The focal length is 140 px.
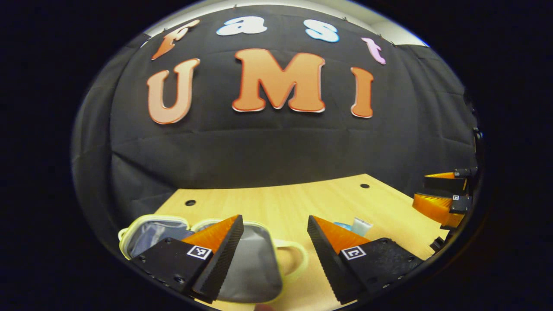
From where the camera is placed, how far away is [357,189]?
2.032 ft

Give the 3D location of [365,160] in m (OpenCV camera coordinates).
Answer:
(0.557, 0.013, 0.733)

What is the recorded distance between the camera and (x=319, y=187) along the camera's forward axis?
0.670m

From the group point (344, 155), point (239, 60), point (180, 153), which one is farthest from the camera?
point (344, 155)

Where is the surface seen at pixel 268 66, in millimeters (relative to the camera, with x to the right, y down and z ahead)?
(-28, -403, 424)

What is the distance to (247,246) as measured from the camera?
0.302 m

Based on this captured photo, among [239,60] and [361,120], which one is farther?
[361,120]

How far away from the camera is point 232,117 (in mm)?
500

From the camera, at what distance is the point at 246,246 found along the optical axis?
11.97 inches

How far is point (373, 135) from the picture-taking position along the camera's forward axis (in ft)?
2.164

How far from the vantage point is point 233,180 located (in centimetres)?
62.6

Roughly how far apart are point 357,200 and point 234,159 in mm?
595

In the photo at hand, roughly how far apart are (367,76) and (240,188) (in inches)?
37.43

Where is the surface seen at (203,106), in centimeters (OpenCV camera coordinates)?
(-28.7, -23.3, 45.4)

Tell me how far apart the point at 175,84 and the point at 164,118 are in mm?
174

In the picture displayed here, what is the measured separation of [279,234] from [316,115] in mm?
547

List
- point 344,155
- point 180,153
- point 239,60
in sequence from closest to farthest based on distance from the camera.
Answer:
point 239,60 → point 180,153 → point 344,155

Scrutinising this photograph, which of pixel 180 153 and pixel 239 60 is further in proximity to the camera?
pixel 180 153

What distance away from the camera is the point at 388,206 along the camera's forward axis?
438 mm

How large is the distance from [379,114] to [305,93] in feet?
1.631

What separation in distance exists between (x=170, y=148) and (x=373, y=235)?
0.889 meters

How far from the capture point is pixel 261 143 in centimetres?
57.0

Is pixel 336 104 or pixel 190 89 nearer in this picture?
pixel 190 89
